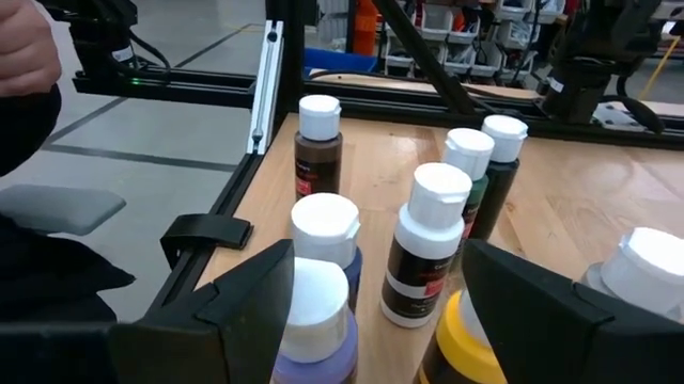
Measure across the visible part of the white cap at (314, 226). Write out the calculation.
Actual span ≈ 2.5 cm
Edges: (292, 223), (356, 234)
Span in pixels = √((356 - 292)² + (234 - 223)²) = 65 px
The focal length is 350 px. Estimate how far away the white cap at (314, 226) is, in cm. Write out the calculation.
Distance = focal length · actual span / span in pixels = 350 · 2.5 / 65 = 13.5 cm
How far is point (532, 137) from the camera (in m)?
0.427
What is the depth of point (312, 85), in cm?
46.8
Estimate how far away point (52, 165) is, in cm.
167.8
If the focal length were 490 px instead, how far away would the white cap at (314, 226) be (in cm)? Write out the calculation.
Distance = focal length · actual span / span in pixels = 490 · 2.5 / 65 = 18.8 cm
